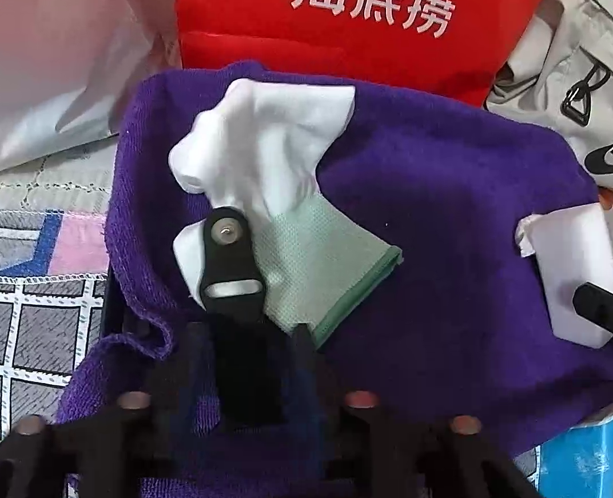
Between point column 73, row 74 and point column 239, row 16, the one that lies farther from the camera is point column 239, row 16.
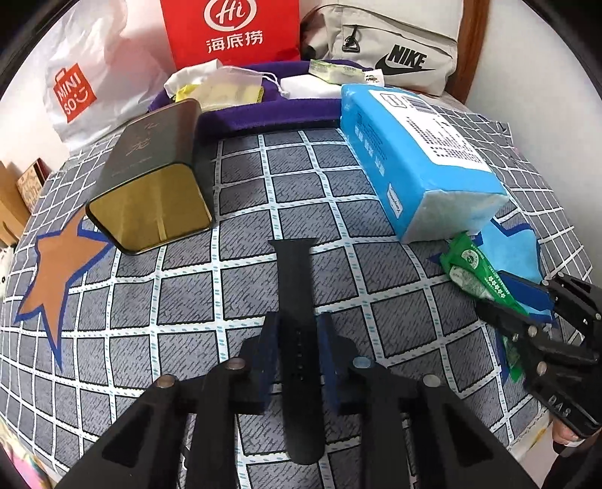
Between point column 305, row 441 and point column 226, row 202, the one that lies farther from the camera is point column 226, row 202.
